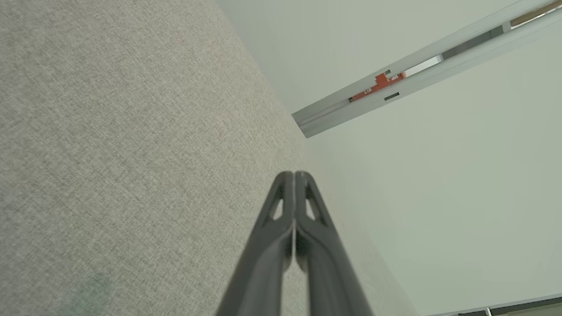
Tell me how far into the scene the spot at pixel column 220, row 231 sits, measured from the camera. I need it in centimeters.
22.1 centimeters
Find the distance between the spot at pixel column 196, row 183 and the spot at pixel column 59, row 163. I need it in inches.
3.4 inches
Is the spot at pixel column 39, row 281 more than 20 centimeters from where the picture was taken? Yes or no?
no
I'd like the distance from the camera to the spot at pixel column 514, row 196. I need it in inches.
30.7 inches
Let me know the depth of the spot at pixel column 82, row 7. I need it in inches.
7.7 inches
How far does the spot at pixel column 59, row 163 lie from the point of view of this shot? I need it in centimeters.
14.9 centimeters
